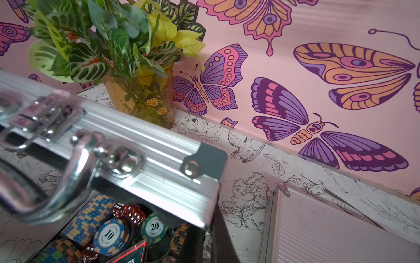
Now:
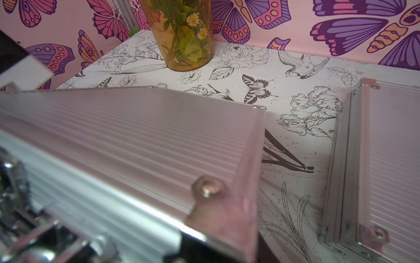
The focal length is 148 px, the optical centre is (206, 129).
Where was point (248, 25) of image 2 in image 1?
[205, 103]
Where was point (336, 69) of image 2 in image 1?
[269, 156]
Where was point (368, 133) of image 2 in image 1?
[278, 247]
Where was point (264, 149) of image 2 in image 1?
hidden
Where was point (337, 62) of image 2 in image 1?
[270, 149]
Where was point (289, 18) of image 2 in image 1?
[236, 107]
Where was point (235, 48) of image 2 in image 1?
[193, 121]
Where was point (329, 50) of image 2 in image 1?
[266, 136]
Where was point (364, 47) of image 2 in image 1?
[288, 140]
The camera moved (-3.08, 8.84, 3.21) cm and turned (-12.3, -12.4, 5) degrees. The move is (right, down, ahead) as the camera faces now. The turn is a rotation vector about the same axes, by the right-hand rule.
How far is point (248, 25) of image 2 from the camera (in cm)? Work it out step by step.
Same point in image 1: (205, 103)
Lens distortion: small, but non-square pixels can throw off triangulation
Depth by eye ≈ 41.6 cm
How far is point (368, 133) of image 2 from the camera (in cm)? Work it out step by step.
Same point in image 1: (278, 247)
Lens distortion: small, but non-square pixels can throw off triangulation
Depth by eye ≈ 16.2 cm
